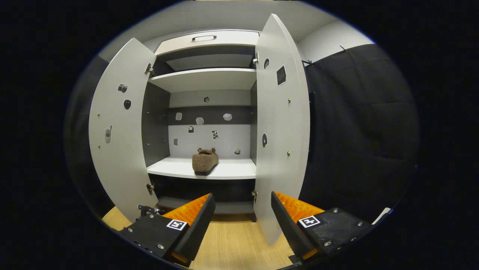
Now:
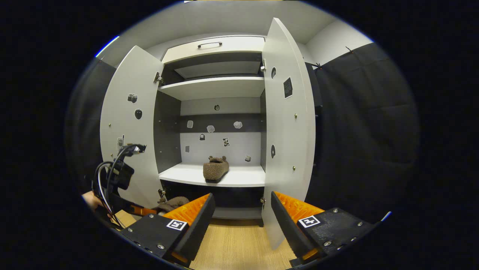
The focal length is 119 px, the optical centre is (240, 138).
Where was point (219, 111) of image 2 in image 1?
[208, 103]
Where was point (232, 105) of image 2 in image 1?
[222, 97]
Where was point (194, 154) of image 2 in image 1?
[182, 147]
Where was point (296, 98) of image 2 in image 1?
[290, 84]
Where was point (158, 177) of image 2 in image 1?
[146, 171]
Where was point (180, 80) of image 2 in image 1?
[171, 71]
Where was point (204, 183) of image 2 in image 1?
[193, 175]
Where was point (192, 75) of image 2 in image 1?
[183, 67]
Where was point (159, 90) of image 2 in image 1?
[149, 81]
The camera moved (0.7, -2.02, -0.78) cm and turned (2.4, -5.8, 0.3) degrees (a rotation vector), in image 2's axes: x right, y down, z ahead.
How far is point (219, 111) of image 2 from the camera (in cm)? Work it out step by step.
Same point in image 1: (208, 103)
Lens distortion: too large to triangulate
Depth ≈ 68.3 cm
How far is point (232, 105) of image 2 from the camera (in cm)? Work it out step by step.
Same point in image 1: (222, 97)
Lens distortion: too large to triangulate
Depth ≈ 68.1 cm
